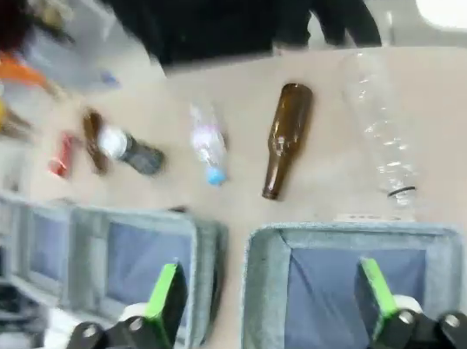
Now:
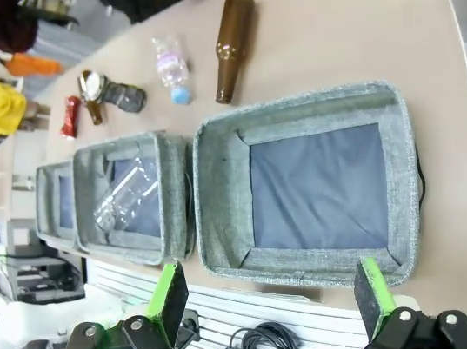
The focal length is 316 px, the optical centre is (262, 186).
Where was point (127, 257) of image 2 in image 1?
hidden
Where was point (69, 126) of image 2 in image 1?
[59, 163]
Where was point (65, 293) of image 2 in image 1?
[8, 315]
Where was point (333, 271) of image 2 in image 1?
out of view
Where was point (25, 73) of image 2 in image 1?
[10, 80]
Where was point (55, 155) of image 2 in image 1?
[37, 192]
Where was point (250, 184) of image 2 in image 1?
[286, 287]
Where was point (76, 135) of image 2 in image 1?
[65, 176]
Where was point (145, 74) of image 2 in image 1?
[167, 134]
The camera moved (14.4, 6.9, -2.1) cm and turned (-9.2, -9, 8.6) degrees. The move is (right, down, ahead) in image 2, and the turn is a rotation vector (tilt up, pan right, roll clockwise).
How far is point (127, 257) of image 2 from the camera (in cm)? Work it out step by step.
Match in image 1: hidden, so can't triangulate
Estimated depth ≈ 52.7 cm
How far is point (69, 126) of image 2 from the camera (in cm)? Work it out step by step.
Match in image 1: (59, 163)
Lens distortion: too large to triangulate
Estimated depth ≈ 77.7 cm
